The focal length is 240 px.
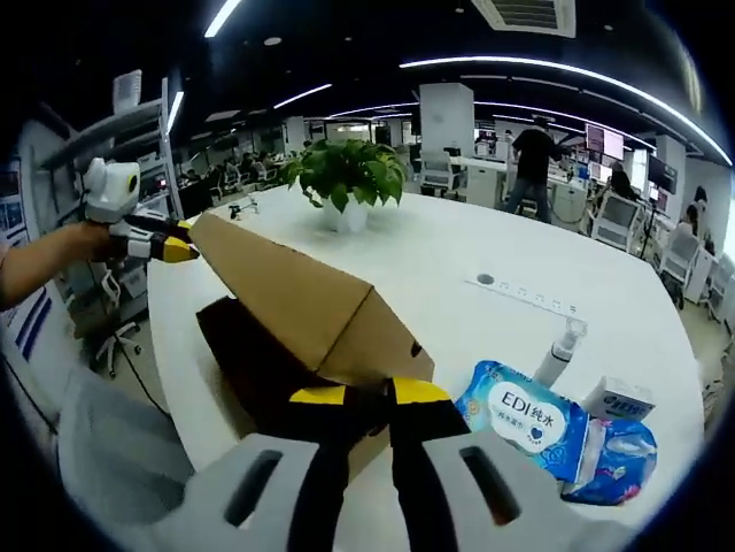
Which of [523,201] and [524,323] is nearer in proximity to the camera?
[524,323]

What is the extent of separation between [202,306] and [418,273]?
49.3 centimetres

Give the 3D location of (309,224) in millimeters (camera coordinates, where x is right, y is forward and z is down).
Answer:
(-211, 841, -168)

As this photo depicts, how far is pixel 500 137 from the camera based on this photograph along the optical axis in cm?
451.5

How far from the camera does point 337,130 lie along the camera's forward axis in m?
5.759

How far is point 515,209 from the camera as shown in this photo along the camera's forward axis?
7.815 ft

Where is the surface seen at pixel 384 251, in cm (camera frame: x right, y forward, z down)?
(4.1, 62.0, -5.2)

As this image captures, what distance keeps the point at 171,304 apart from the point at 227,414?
0.390 meters

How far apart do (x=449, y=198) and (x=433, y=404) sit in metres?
3.584

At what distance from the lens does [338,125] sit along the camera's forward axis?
5.704 metres

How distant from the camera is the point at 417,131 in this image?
5.322 metres

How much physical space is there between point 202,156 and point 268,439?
7.224 m

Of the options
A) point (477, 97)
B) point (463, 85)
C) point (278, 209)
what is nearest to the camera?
point (278, 209)

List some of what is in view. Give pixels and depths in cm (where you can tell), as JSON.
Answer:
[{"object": "potted green plant", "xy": [345, 171], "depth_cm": 61.8}, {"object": "blue soft wipes packet", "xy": [523, 420], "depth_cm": 18.1}, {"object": "spray bottle", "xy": [562, 345], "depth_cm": 19.3}, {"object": "small white carton", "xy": [621, 403]}, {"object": "box", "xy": [247, 345]}, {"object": "lid", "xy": [287, 281]}]

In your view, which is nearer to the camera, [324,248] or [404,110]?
[324,248]

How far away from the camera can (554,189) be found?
6.728 ft

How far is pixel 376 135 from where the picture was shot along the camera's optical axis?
5.659m

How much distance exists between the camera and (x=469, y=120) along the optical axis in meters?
4.442
